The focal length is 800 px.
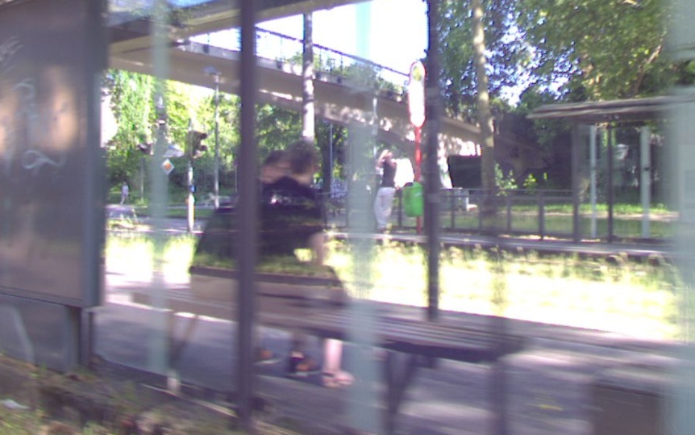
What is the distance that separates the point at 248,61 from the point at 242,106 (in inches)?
7.7

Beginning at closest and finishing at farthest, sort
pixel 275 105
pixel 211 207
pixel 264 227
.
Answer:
pixel 275 105 < pixel 264 227 < pixel 211 207

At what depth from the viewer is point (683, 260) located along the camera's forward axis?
1158cm

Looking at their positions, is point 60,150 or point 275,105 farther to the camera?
point 60,150

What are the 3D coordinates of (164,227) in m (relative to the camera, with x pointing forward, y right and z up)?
(4.13, -0.93, -0.05)

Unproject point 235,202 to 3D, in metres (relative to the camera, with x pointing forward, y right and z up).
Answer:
(4.37, -0.60, 0.08)

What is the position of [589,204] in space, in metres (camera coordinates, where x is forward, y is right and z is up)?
(37.30, 11.24, 0.62)

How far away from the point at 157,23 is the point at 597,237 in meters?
12.5

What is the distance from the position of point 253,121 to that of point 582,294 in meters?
6.49

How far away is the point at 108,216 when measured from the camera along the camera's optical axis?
466 cm

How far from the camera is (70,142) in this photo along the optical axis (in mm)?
4629

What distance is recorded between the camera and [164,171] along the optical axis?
4129mm

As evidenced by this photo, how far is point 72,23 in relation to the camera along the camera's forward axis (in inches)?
180

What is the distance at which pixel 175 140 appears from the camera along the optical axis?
410 cm

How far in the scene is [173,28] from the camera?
4.10 meters

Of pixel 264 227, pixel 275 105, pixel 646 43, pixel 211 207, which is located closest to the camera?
pixel 275 105

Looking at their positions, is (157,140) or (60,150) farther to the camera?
(60,150)

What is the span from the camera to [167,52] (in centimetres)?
408

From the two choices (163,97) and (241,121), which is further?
(163,97)

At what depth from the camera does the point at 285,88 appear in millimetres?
3474

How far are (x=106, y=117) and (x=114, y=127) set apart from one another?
19 cm

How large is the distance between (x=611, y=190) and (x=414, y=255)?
4.20 meters

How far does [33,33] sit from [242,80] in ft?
6.79
